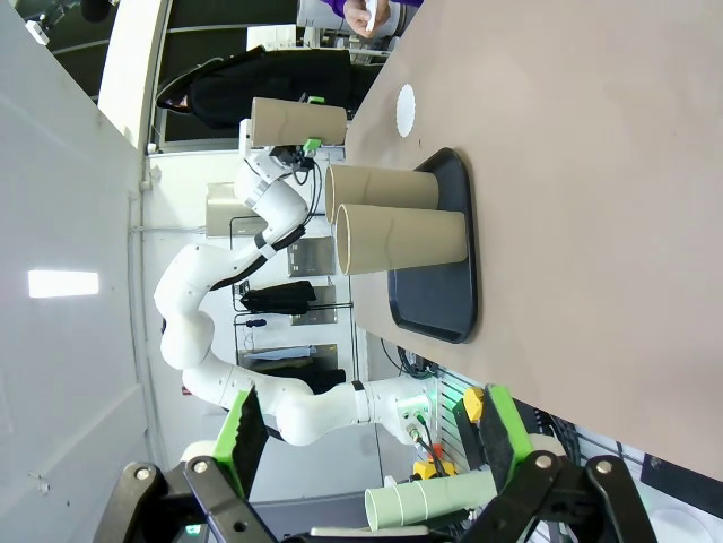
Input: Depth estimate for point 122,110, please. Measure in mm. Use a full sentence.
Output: The camera sees point 122,110 at a depth of 3427 millimetres.
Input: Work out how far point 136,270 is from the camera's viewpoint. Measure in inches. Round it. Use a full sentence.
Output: The distance between the lens and point 136,270 is 146 inches.
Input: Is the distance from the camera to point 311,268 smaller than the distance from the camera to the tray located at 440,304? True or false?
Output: false
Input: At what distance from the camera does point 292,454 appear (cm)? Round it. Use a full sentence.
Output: The depth of point 292,454 is 442 centimetres.
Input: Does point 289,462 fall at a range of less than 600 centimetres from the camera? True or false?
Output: true
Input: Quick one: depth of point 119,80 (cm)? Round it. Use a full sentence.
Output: Looking through the camera, point 119,80 is about 340 centimetres away.
